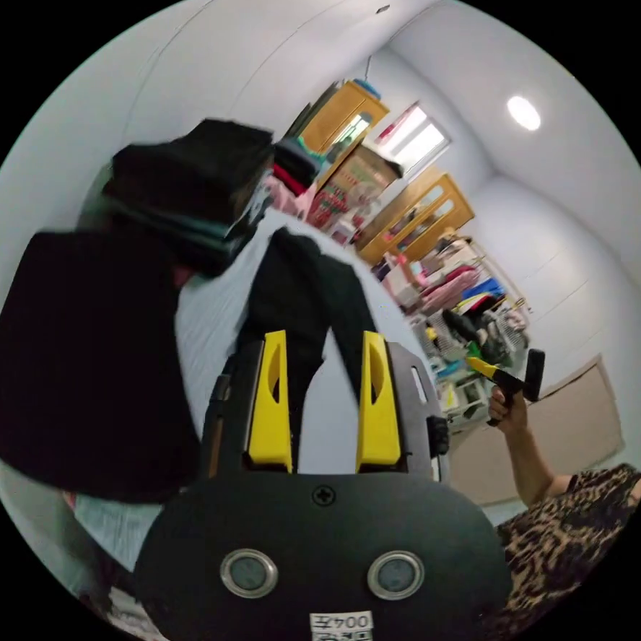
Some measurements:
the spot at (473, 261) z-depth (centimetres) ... 232
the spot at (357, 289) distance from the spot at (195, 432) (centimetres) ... 83
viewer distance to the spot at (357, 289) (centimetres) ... 93
